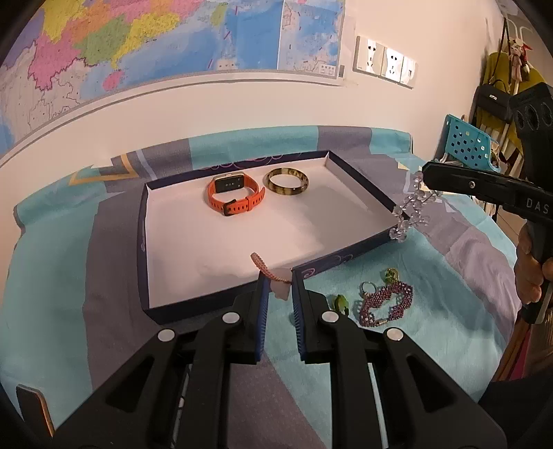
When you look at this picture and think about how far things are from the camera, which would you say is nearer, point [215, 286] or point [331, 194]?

I'd say point [215, 286].

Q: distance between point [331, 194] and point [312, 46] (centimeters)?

roughly 28.7 cm

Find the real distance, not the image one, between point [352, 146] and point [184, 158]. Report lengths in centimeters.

Best guess: 37.1 cm.

